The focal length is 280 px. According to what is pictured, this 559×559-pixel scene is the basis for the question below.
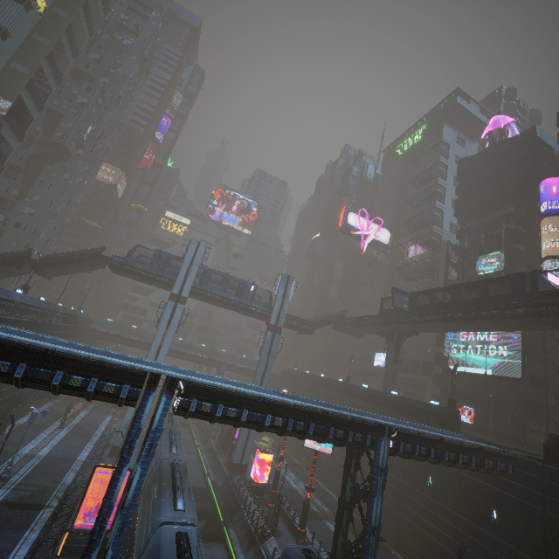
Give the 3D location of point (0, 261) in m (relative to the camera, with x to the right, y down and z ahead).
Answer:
(-31.45, -2.02, 31.50)

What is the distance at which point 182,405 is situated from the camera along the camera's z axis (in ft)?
44.1

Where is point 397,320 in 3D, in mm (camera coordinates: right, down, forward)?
(16130, 5535, 38094)

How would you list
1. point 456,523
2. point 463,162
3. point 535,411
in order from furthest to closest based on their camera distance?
point 463,162 → point 535,411 → point 456,523

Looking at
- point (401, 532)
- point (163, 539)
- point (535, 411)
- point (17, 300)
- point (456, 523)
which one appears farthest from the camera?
point (535, 411)

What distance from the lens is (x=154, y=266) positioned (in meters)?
37.1

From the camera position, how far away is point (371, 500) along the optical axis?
53.4 feet

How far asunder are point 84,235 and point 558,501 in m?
97.9

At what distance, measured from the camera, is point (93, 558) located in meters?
11.2

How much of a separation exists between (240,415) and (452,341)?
1475 inches

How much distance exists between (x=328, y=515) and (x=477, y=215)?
47.2 metres

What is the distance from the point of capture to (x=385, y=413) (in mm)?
33719

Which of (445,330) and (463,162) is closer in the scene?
(445,330)

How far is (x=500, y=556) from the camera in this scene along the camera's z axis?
20.2 metres

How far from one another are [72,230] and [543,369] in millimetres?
100472

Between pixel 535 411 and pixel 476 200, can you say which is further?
pixel 476 200

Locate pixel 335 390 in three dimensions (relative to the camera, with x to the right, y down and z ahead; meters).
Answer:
(9.07, 17.93, 45.00)

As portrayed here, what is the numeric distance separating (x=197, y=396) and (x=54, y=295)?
7883cm

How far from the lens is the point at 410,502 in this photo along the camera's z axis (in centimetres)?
2736

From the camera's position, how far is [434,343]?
47.8 m

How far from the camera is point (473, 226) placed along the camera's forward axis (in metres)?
45.1

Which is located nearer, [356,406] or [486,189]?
[356,406]

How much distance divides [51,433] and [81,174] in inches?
2053
